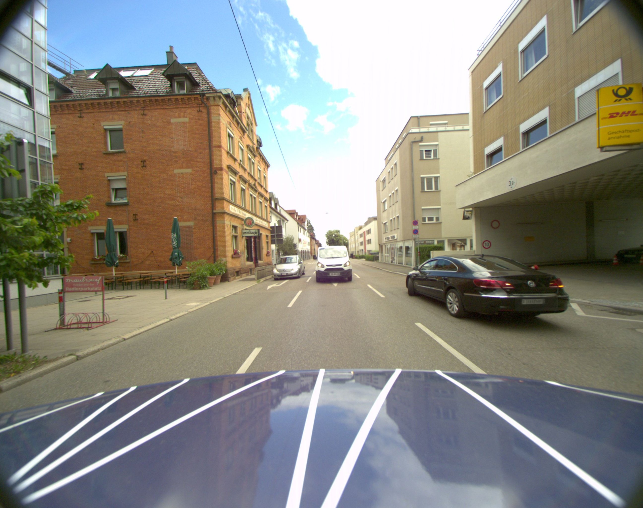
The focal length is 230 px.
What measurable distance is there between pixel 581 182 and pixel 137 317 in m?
16.8

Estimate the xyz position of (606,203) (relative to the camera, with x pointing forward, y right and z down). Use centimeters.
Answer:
(1436, 1803, -337)

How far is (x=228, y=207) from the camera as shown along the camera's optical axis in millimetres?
14462

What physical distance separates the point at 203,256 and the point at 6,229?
10.8 m

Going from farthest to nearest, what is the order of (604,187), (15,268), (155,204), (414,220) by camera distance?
1. (414,220)
2. (155,204)
3. (604,187)
4. (15,268)

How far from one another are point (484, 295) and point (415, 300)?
11.8 ft

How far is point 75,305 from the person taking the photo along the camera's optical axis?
29.5 feet

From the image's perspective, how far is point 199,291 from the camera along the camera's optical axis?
1115 centimetres

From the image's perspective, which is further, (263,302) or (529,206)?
(529,206)

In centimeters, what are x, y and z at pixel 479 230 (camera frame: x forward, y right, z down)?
(1462, 1018, -166)

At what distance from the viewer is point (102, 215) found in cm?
1402

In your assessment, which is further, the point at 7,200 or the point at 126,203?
the point at 126,203

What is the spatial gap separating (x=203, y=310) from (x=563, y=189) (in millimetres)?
16069

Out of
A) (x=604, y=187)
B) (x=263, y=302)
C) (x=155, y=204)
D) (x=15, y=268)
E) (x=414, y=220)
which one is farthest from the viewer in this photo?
(x=414, y=220)

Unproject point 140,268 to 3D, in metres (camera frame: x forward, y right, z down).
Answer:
(14.12, -11.39, 0.76)

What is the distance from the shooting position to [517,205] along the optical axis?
46.3 ft

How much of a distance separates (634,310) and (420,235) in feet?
47.5

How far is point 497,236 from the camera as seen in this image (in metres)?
14.6

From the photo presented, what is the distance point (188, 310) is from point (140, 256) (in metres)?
9.62

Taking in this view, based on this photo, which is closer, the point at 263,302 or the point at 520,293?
the point at 520,293

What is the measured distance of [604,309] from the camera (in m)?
5.84

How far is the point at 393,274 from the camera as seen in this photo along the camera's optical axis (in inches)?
669

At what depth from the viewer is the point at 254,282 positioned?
1409 centimetres
